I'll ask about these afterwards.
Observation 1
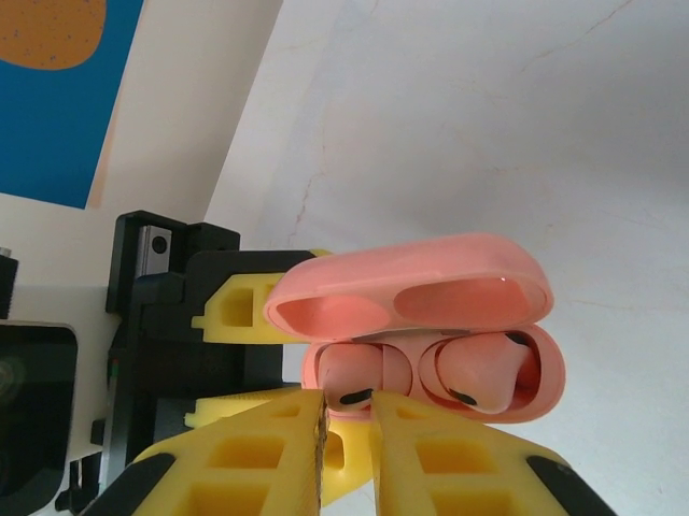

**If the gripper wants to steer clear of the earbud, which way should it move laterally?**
left

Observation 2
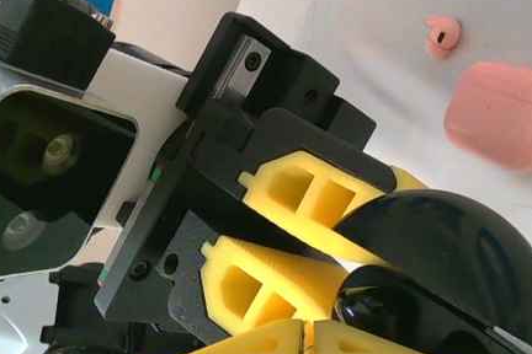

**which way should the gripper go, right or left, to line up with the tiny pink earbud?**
right

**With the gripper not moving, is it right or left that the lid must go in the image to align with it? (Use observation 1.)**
left

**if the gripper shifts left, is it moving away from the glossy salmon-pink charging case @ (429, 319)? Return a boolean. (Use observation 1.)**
true

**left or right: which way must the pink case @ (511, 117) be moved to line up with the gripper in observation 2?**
left

